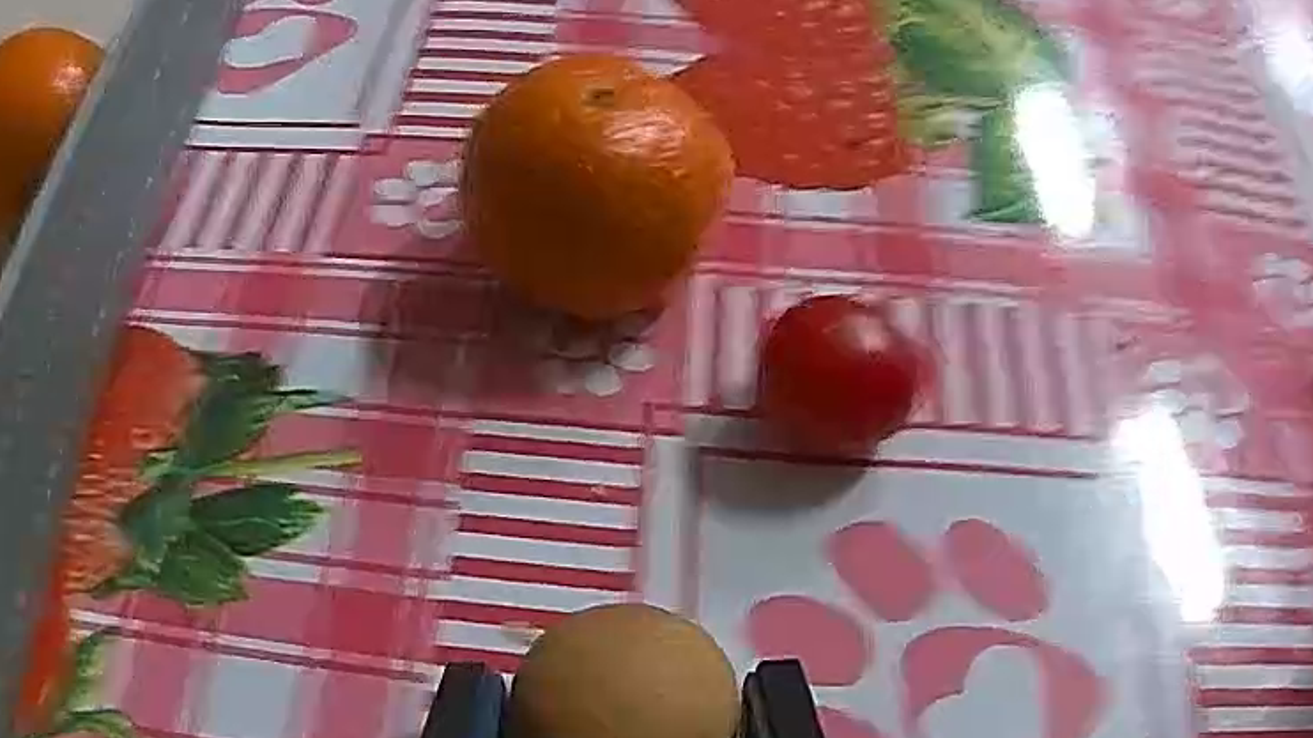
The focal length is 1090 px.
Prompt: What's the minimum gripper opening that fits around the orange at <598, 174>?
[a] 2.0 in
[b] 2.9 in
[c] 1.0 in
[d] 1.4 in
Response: d

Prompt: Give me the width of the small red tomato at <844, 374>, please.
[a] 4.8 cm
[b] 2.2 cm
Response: b

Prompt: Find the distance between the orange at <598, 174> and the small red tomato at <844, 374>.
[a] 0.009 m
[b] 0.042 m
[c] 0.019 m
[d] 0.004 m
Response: b

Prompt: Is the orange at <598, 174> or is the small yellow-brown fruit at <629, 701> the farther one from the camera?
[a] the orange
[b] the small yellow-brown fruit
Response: a

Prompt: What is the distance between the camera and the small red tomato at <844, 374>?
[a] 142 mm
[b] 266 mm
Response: a

